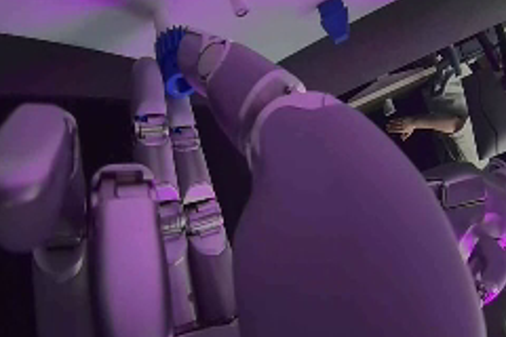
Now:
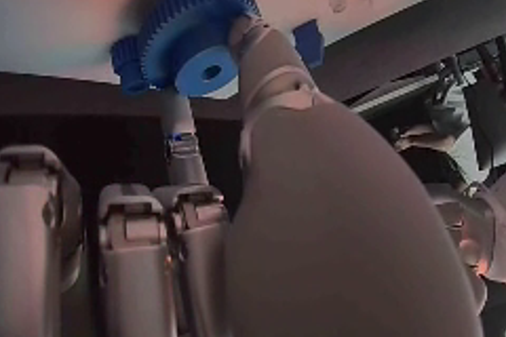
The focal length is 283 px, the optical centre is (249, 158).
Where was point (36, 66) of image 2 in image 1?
[58, 32]
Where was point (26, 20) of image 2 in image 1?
out of view
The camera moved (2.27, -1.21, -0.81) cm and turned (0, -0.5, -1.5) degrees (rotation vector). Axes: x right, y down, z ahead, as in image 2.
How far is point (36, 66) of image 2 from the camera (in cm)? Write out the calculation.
Match in image 1: (58, 32)
Lens distortion: too large to triangulate
Estimated depth ~ 12.1 cm
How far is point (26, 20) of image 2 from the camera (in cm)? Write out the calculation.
Match in image 1: out of view, so can't triangulate
Estimated depth ~ 9.1 cm
